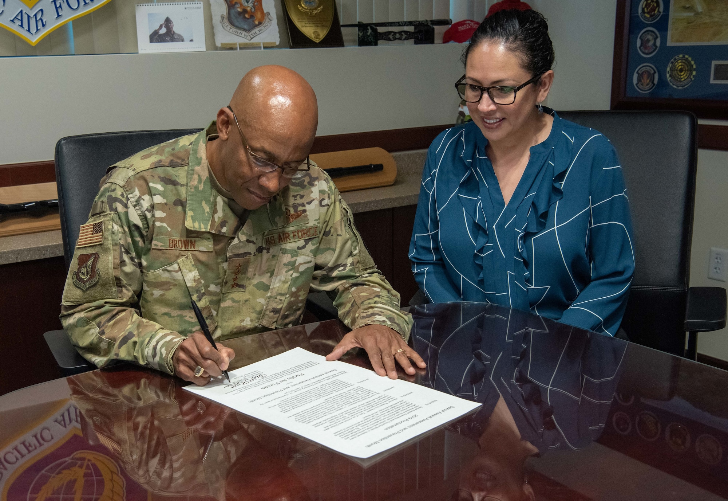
Seen from the camera, the woman in blue blouse lies at a depth of 2.00 m.
The man in camouflage uniform @ (x=226, y=244) lies at a distance from the brown name tape @ (x=182, y=243) of about 0.08 m.
The point at (x=167, y=90) sits 2.57 m from the camera.
The distance from the black pen @ (x=206, y=330) to the white document @ (x=335, y=403) is 0.25 m.
For the black-framed glasses on woman @ (x=491, y=91) versus the white document, closer to the camera is the white document.
The brown name tape @ (x=182, y=243) lies at roughly 1.74 m from the camera.
